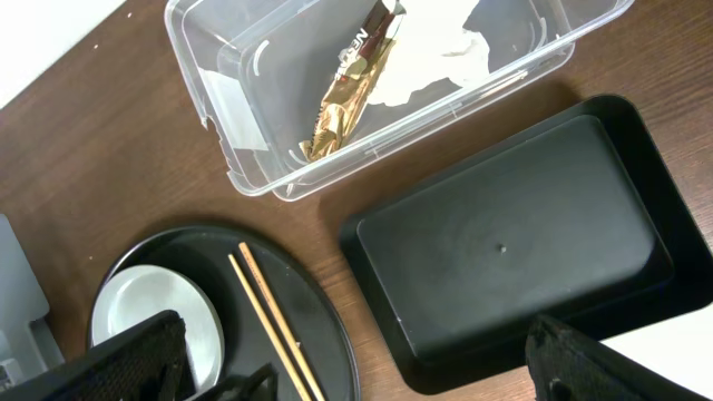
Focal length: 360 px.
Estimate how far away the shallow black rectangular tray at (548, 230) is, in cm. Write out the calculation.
Physical span ≈ 27.7 cm
Opposite edges: (380, 329), (676, 188)
Span in pixels = √((676 − 380)² + (329 − 188)²) = 328 px
Distance from the camera = focal length × physical span ÷ span in pixels = 360 × 27.7 ÷ 328 = 30.4 cm
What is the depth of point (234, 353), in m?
0.42
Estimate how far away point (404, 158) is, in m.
0.37
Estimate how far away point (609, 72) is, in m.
0.32
